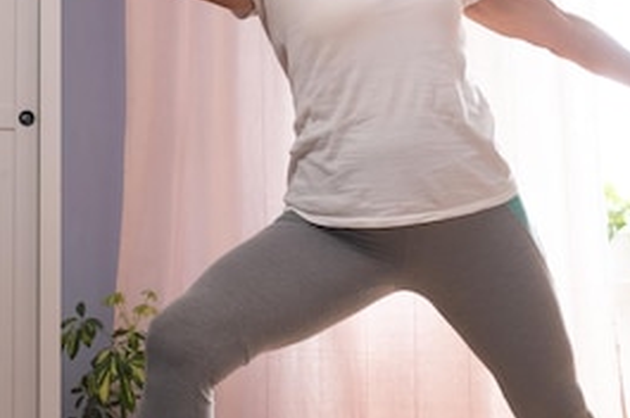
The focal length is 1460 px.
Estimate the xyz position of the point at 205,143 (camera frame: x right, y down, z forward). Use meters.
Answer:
(-0.26, -0.15, 3.43)

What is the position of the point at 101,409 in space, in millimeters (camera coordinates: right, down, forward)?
(-472, 445, 3201)

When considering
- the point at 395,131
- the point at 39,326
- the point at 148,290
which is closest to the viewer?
the point at 395,131

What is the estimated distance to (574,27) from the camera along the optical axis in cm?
249

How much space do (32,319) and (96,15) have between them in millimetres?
1104

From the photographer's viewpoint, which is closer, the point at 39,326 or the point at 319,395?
the point at 39,326

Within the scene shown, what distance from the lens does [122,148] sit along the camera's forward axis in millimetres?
3612

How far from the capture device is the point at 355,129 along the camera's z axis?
7.00 feet

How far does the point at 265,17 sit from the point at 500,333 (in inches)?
23.5

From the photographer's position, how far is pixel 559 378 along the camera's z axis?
2.21 metres

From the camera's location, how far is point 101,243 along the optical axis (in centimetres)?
356

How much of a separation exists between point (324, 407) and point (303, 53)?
137 centimetres

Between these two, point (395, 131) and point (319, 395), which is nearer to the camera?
point (395, 131)

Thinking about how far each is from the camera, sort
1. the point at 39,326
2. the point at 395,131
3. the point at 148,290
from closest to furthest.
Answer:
the point at 395,131
the point at 39,326
the point at 148,290

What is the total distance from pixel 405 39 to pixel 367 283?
0.37 m

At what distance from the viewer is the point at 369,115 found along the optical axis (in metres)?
2.14

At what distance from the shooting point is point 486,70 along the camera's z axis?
3587mm

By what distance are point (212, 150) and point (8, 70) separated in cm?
68

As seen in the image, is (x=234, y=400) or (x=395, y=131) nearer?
(x=395, y=131)

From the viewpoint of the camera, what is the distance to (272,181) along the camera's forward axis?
3450 millimetres

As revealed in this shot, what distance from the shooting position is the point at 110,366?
3.12 meters

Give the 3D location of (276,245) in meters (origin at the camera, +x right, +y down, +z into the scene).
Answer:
(-0.05, 0.05, 2.09)

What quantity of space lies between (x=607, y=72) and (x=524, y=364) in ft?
1.96
